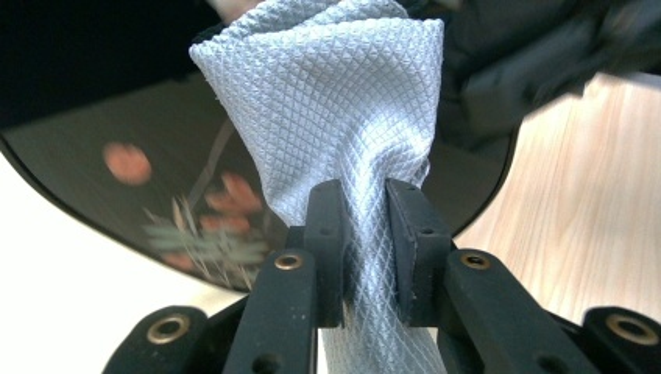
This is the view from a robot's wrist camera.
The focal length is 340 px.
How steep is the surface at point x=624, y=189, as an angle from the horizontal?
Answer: 0 deg
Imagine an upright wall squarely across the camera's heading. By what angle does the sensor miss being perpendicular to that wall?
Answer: 33 deg
